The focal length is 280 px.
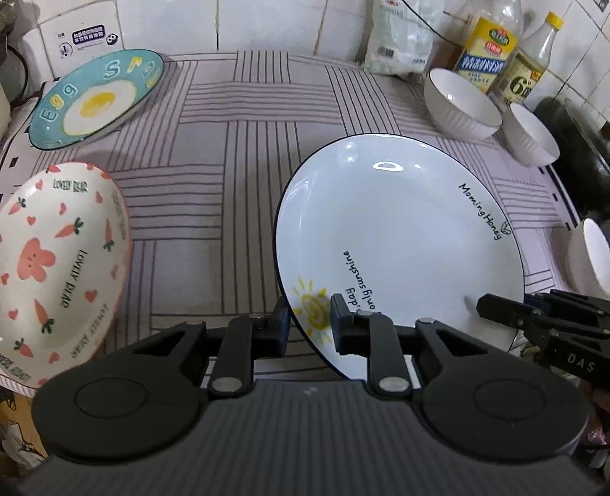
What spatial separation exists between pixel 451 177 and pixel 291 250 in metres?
0.159

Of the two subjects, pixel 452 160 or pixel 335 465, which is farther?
pixel 452 160

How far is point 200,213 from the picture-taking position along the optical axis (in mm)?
229

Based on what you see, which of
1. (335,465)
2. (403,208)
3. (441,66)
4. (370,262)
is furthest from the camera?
(441,66)

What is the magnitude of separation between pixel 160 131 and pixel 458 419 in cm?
32.9

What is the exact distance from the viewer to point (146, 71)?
28.9 cm

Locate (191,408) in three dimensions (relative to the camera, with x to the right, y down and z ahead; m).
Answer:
(-0.025, 0.037, 0.050)

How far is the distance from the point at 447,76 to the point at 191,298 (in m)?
0.424

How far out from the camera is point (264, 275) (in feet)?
0.703

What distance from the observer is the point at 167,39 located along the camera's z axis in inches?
12.20

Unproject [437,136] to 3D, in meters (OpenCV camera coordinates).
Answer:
(0.173, -0.137, 0.339)

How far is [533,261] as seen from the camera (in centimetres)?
27.7

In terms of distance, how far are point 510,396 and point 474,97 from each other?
16.96 inches

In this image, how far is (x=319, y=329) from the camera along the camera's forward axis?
0.495ft

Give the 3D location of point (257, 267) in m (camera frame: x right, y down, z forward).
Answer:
(-0.040, 0.023, 0.216)

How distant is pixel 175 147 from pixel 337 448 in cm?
28.7

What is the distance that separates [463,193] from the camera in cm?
22.5

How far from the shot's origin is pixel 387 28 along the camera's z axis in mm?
310

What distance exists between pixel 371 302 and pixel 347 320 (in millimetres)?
81

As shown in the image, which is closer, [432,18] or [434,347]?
[434,347]

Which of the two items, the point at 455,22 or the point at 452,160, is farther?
the point at 455,22

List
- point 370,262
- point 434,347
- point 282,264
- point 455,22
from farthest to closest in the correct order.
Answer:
point 455,22 → point 370,262 → point 282,264 → point 434,347

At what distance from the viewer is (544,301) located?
17.3 cm
